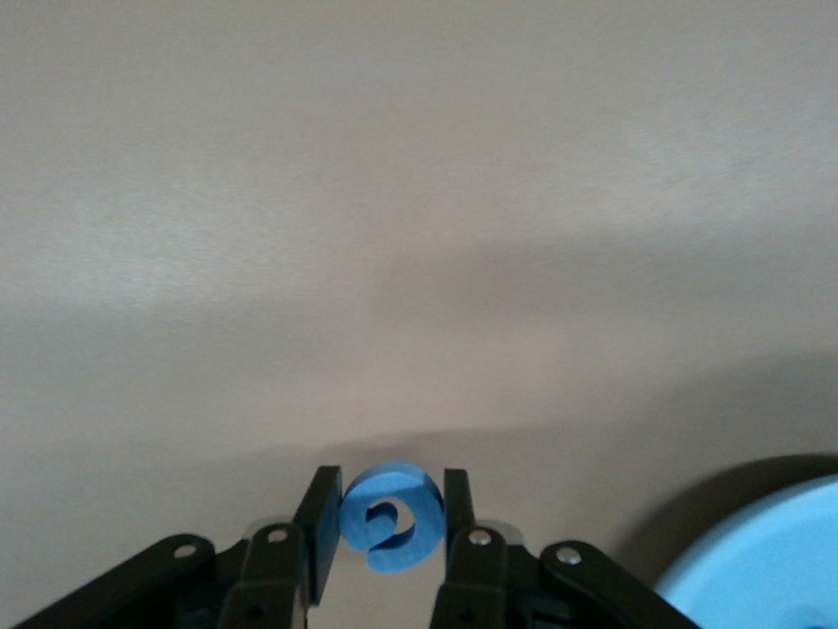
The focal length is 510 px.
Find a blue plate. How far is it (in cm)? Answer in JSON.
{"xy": [773, 557], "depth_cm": 18.7}
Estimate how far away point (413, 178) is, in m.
0.18
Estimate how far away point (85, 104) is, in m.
0.18
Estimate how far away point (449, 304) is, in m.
0.18
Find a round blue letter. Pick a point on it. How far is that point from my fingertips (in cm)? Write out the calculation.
Where the fingertips would meet: at (391, 512), depth ≈ 16.4 cm
Round blue letter: at (393, 522), depth ≈ 14.6 cm
Forward = object depth − fingertip depth = 14.6 − 16.4 = -1.8 cm
Right of the fingertips ≈ 0.2 cm
Down from the fingertips ≈ -0.4 cm
Total distance = √(forward² + right² + down²) = √((-1.8)² + 0.2² + (-0.4)²) = 1.9 cm
